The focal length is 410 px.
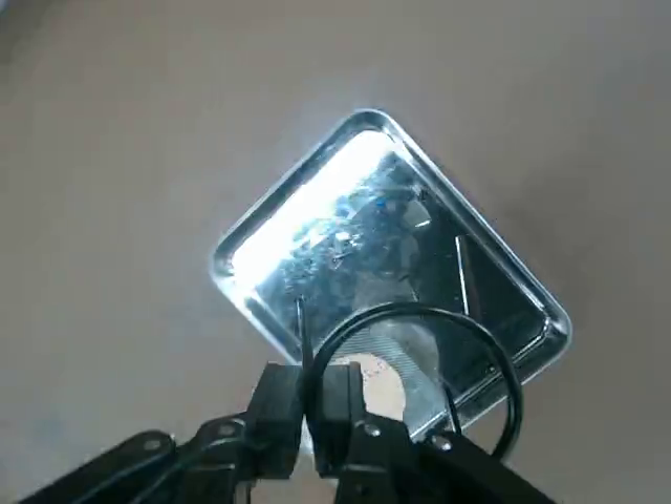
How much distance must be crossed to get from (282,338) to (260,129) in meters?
0.186

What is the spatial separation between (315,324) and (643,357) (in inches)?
11.17

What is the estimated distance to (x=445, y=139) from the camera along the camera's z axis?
33.6 cm

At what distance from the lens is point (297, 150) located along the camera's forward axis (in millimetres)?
352

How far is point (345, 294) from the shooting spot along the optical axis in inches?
14.39

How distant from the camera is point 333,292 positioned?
0.366 m

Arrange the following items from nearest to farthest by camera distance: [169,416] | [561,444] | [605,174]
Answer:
[605,174] < [561,444] < [169,416]

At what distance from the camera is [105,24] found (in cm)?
35.5

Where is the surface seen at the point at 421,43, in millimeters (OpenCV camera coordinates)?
(68, -173, 327)

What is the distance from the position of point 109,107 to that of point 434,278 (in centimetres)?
33.1

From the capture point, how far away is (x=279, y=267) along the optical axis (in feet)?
1.209

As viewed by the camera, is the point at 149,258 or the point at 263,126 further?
the point at 149,258

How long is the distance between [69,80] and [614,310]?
1.712 feet

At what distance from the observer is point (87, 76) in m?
0.364

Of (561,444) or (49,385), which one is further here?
(49,385)

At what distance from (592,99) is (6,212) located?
0.538 metres

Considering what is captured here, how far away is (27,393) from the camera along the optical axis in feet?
1.381

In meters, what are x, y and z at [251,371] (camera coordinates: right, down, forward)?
(-0.084, 0.110, 0.387)

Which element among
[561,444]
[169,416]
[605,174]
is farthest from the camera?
[169,416]

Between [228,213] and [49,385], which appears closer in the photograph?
[228,213]

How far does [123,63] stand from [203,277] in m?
0.204

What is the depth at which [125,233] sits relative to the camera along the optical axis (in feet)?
1.254

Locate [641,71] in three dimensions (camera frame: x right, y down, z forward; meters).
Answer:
(0.234, -0.143, 0.311)
